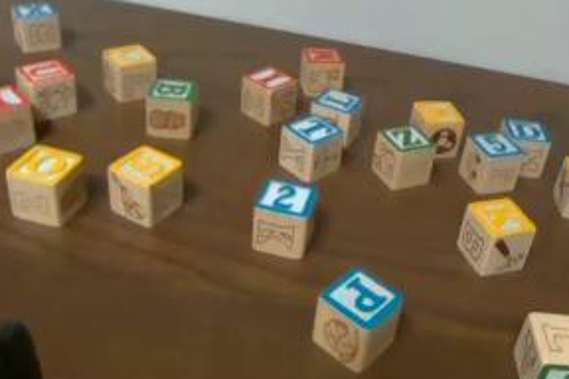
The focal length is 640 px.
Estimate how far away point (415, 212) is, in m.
0.41
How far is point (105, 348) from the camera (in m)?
0.29
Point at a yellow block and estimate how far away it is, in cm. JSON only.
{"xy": [48, 164], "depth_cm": 34.9}
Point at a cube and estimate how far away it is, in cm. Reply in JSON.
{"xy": [500, 229], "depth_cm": 36.0}
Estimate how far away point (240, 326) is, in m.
0.31
